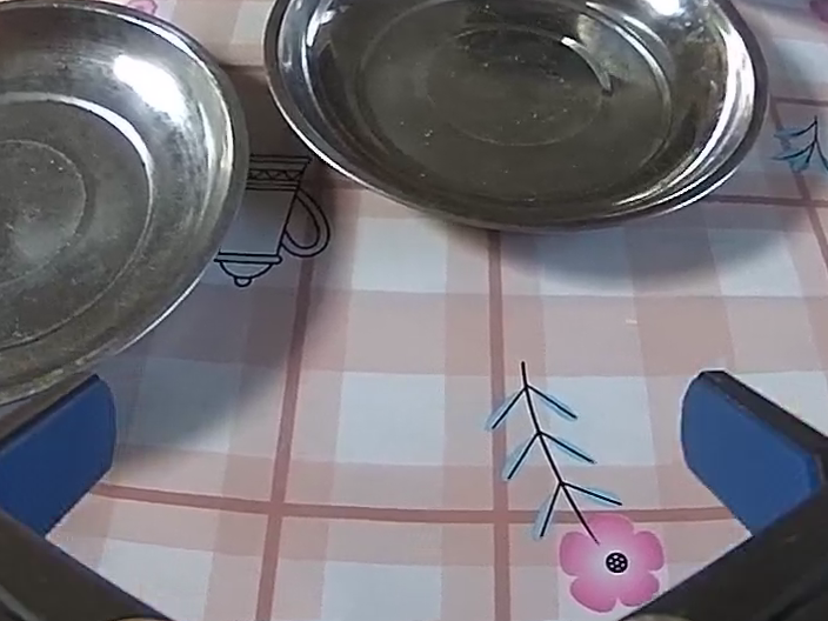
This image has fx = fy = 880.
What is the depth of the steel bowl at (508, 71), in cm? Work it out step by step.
True size ≈ 20.9 cm
Opposite edges: (268, 69), (765, 69)
Size in pixels = 765 − 268 = 497 px
Depth = focal length × true size / size in pixels = 880 × 20.9 / 497 = 37.0 cm
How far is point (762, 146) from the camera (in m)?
0.359
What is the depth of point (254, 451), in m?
0.262
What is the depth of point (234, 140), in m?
0.320
